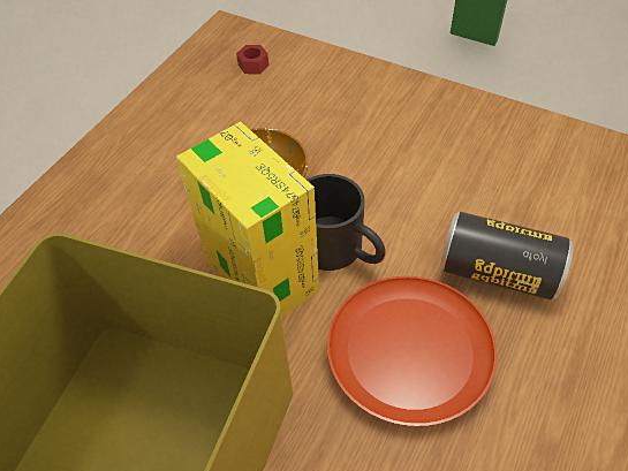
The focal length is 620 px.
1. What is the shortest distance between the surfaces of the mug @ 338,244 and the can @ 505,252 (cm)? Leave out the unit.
5.8
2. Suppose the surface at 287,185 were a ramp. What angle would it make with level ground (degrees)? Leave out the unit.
0
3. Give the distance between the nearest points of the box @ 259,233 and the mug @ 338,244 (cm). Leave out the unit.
1.2
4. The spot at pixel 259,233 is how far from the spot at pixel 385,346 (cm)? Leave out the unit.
18.5
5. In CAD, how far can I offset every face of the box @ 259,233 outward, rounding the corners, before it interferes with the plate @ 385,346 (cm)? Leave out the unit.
3.5
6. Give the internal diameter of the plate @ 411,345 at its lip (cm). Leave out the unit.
16.1
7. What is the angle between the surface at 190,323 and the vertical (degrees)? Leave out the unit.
0
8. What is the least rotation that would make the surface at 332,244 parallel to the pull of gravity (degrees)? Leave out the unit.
0
